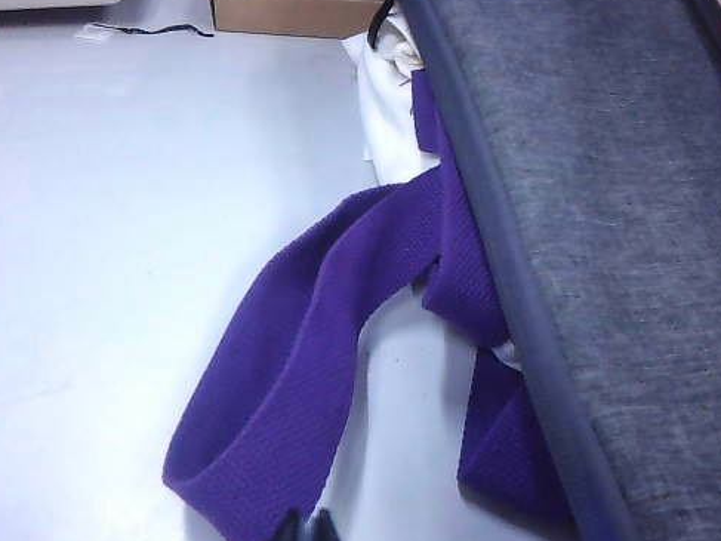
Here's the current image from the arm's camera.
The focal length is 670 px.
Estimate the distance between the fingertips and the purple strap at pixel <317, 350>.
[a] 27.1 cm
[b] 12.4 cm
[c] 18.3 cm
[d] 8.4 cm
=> [b]
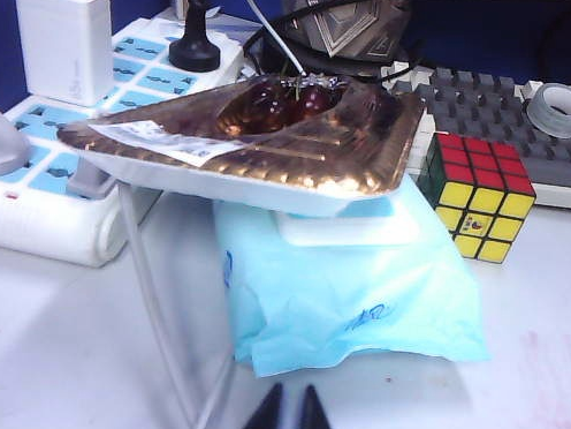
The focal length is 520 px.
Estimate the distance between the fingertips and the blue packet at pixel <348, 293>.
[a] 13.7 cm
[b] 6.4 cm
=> [a]
